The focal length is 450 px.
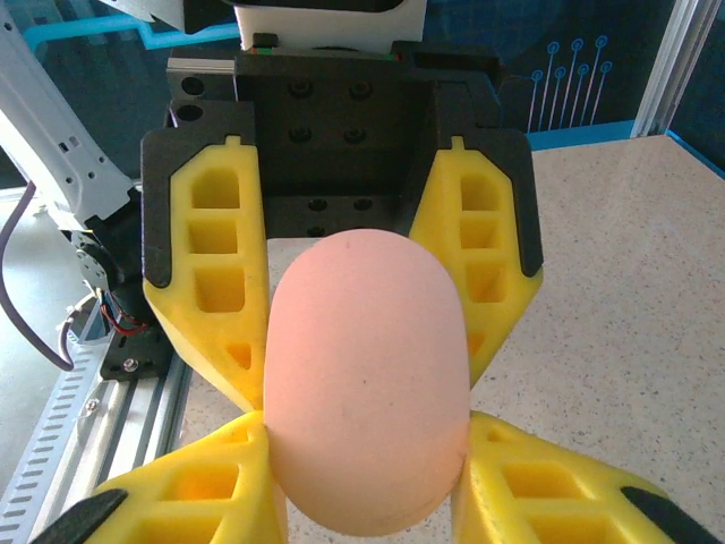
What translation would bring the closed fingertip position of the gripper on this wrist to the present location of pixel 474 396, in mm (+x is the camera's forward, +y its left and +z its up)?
(315, -100, -76)

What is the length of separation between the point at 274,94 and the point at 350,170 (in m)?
0.035

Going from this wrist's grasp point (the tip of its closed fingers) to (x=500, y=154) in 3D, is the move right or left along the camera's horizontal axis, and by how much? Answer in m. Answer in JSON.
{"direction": "right", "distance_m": 0.034}

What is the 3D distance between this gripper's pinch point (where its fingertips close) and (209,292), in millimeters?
48

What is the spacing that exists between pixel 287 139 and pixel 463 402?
3.52 inches

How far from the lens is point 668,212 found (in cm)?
57.0

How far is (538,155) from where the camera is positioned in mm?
696

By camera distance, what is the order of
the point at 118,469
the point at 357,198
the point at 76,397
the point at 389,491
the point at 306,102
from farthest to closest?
the point at 76,397
the point at 118,469
the point at 357,198
the point at 306,102
the point at 389,491

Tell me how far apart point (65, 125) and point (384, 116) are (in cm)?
35.6

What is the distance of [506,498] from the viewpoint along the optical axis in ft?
0.200

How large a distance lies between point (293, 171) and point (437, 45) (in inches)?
2.27

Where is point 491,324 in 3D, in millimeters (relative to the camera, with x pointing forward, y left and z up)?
(103, -29, -11)

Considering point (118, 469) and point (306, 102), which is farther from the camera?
point (118, 469)

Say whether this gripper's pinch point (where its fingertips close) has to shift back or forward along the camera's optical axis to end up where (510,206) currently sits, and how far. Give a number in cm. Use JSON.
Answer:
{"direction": "forward", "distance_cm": 1.9}

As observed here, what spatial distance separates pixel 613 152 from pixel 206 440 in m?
0.768

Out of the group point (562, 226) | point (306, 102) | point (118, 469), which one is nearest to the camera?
point (306, 102)

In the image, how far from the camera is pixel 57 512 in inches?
14.35

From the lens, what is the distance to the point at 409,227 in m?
0.146

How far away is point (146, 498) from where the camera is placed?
0.062 metres

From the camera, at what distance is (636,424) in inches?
14.78

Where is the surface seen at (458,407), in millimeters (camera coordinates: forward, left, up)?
(83, -18, -25)

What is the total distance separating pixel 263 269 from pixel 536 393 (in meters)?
0.371

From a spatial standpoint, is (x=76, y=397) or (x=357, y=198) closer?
(x=357, y=198)

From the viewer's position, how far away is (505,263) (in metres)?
0.108

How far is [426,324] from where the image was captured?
3.42 inches

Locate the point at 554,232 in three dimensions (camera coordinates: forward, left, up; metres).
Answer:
(0.561, -0.242, 0.055)

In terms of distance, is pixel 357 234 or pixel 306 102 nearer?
pixel 357 234
